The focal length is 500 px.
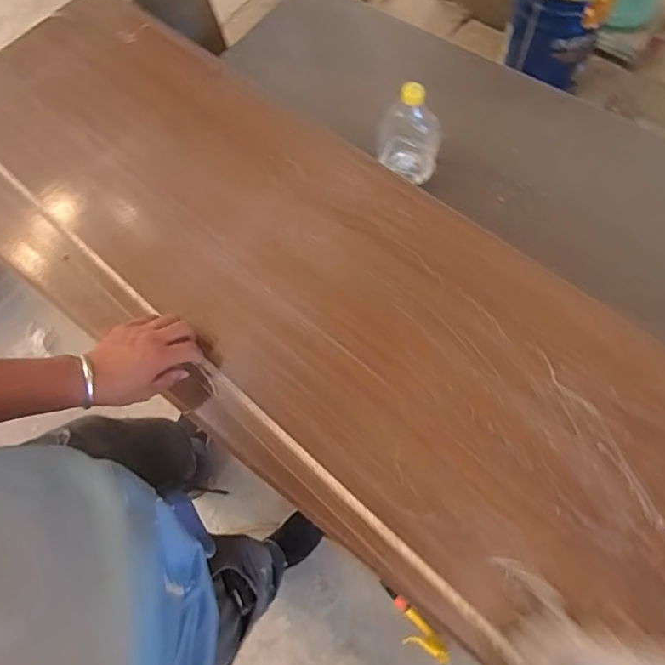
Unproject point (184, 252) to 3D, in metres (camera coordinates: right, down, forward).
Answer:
(-0.207, -0.115, 0.690)

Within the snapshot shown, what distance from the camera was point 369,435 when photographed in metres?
0.596

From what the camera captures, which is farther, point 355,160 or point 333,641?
point 333,641

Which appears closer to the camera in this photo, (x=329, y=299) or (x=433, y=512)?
(x=433, y=512)

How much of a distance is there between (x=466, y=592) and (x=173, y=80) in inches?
32.79

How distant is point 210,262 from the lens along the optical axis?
0.680m

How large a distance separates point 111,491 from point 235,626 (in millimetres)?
281

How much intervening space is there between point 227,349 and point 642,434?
493 millimetres

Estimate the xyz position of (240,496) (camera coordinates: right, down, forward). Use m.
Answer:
(-0.233, 0.406, 1.313)

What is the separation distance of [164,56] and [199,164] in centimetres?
24.6

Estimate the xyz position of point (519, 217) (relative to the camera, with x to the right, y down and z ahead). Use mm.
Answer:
(307, -192, 798)

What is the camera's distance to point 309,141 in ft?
2.382

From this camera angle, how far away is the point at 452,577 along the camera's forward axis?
0.539 meters

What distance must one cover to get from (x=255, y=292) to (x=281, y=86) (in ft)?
1.689

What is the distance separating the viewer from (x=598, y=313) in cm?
62.9

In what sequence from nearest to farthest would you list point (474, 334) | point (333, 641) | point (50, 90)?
point (474, 334) → point (50, 90) → point (333, 641)

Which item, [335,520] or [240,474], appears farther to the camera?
[240,474]

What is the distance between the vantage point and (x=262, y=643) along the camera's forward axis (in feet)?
4.066

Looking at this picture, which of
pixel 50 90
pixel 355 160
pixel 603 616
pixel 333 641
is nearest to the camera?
pixel 603 616

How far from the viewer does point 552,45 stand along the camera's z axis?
126.8 cm

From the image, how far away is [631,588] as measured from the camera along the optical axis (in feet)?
1.684

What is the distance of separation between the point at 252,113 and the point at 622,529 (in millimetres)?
730

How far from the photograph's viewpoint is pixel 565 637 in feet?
1.652
